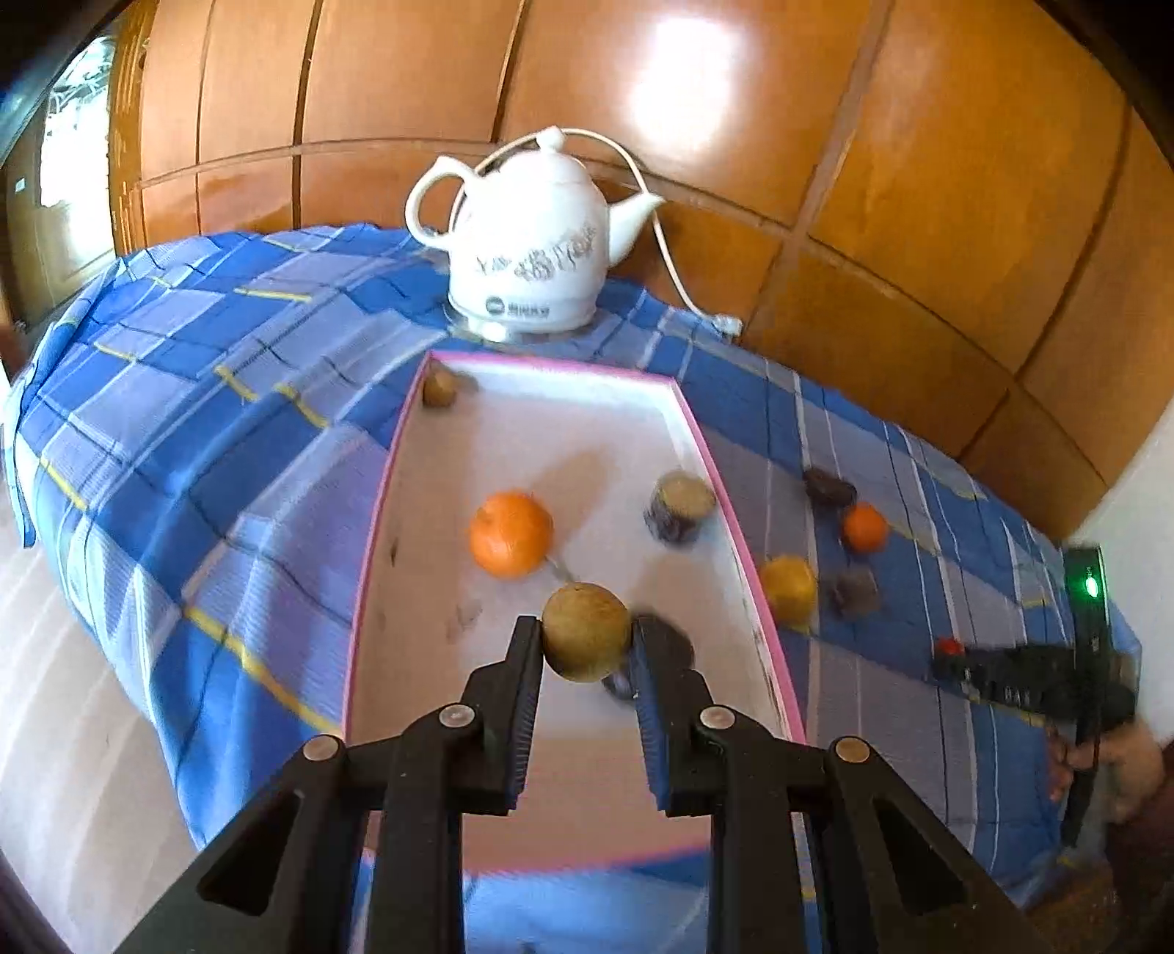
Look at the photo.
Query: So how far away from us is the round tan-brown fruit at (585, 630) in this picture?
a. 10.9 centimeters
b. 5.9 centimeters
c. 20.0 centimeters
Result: a
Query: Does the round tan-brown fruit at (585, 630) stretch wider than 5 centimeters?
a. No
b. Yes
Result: a
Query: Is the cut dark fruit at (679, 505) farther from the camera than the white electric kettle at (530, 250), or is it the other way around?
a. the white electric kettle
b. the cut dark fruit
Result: a
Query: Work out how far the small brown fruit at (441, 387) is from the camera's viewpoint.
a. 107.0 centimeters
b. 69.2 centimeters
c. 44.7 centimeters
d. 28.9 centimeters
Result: d
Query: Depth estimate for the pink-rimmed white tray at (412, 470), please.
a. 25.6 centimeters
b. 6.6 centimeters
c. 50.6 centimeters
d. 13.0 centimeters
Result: a
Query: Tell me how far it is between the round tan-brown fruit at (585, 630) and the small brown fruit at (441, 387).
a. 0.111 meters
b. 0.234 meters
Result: b
